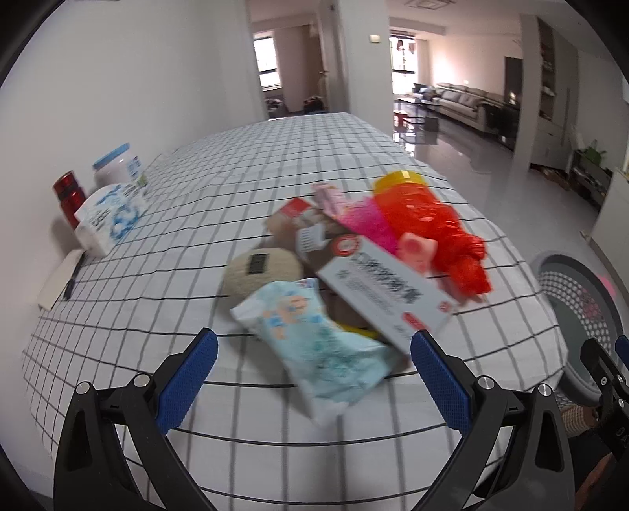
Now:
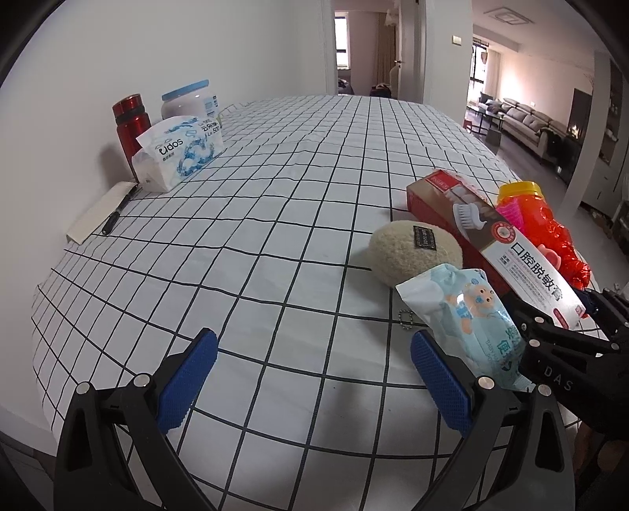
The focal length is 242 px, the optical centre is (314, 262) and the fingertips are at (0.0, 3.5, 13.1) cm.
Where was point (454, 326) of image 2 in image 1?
[269, 335]
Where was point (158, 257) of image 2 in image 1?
[102, 312]
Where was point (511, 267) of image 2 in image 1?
[349, 280]
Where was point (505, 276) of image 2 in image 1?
[341, 289]
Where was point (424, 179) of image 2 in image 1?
[278, 211]
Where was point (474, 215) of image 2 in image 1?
[317, 236]
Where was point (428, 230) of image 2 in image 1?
[265, 256]
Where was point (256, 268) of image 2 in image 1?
[160, 310]
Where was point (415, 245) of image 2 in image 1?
[247, 272]
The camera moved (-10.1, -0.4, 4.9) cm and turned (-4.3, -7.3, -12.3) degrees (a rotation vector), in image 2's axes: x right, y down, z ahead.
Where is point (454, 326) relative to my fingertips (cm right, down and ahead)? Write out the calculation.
Same point in image 1: (269, 335)
Lens distortion: too large to triangulate
Depth: about 12.0 cm
Right of the camera: about 8.1 cm
Down from the camera: about 3.7 cm
Offset = (right, down, depth) - fingertips = (8.1, 3.7, 12.0) - (0.0, 3.5, 13.1) = (8.1, 0.2, -1.1) cm
Between the fingers? no
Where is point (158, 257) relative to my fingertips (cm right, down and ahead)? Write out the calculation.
Same point in image 1: (102, 312)
Lens distortion: too large to triangulate
Depth: about 22.4 cm
Right of the camera: about -17.1 cm
Down from the camera: about -0.6 cm
Offset = (right, down, depth) - fingertips = (-17.1, -0.6, 22.4) - (0.0, 3.5, 13.1) = (-17.1, -4.1, 9.3) cm
Between the fingers? no
